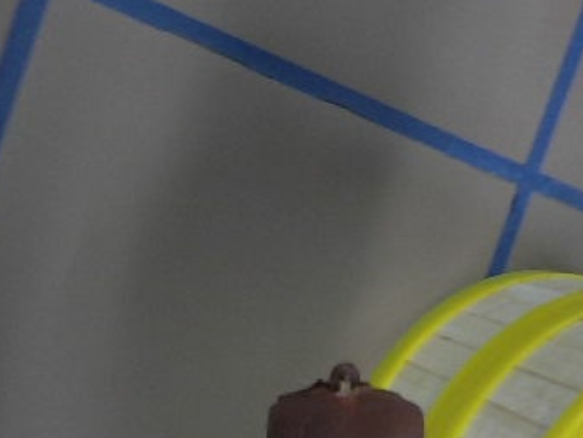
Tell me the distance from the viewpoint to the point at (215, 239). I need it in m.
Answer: 0.34 m
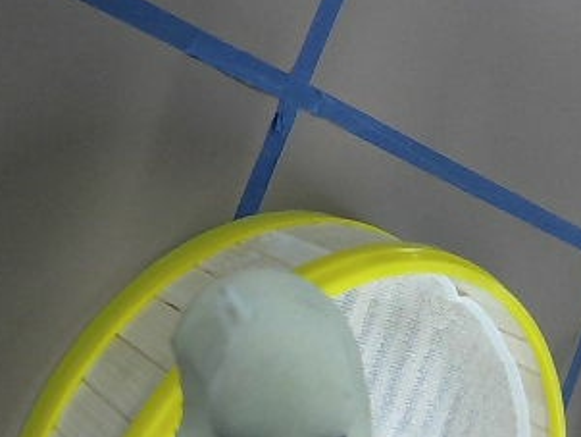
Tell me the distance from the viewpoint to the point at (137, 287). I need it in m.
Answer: 0.31 m
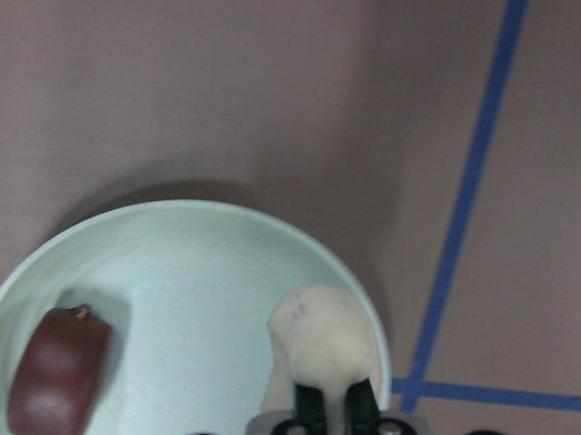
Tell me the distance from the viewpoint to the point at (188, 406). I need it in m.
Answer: 0.27 m
